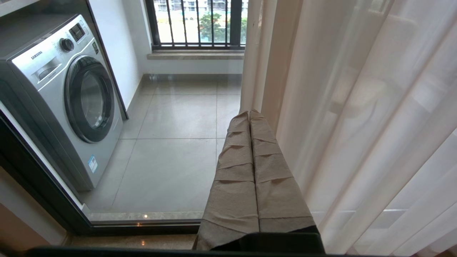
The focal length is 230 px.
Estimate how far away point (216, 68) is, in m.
2.071
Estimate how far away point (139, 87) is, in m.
1.942
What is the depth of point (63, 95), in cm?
100.2
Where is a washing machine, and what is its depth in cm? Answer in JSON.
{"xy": [59, 97], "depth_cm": 98.2}
